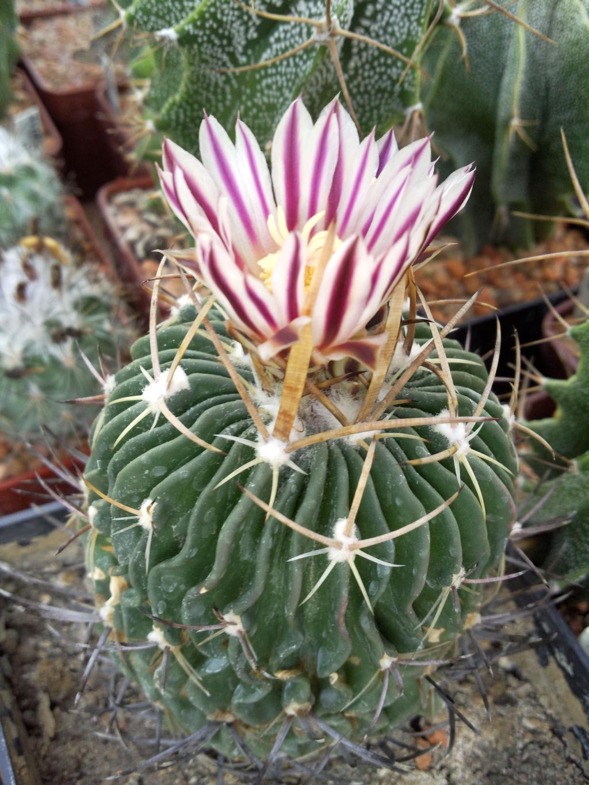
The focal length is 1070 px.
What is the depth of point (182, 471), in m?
0.168
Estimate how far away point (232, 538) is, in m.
0.163
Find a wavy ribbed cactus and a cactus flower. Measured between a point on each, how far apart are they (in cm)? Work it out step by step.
Wavy ribbed cactus: pixel (298, 454), depth ≈ 17.0 cm
Cactus flower: pixel (298, 223), depth ≈ 16.5 cm
Difference in the image plane ≈ 3.6 cm
Depth difference = 17.0 - 16.5 = 0.5 cm
Total distance = √(difference in the image plane² + depth difference²) = √(3.6² + 0.5²) = 3.6 cm
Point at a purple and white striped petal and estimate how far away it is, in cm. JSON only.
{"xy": [232, 189], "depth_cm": 16.2}
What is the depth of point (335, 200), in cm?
16.3
